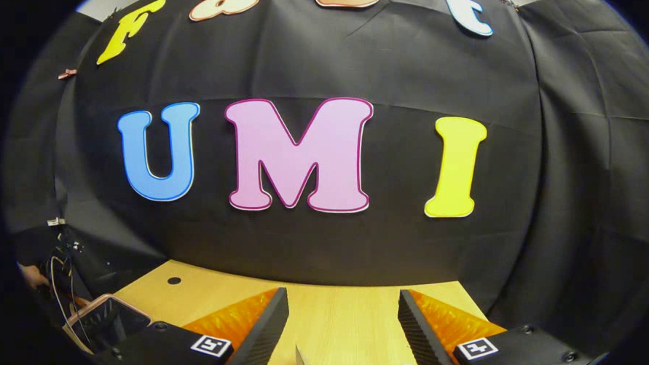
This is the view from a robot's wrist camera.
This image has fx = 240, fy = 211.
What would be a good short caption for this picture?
Colorful letters on a black cloth backdrop
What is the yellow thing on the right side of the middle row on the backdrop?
It is a yellow cutout of the letter I.
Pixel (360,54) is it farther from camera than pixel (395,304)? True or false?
false
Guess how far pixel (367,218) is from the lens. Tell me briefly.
Maybe 584 millimetres.
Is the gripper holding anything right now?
No, nothing between its fingers
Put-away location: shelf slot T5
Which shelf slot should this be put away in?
T5
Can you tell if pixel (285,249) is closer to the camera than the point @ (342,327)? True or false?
false
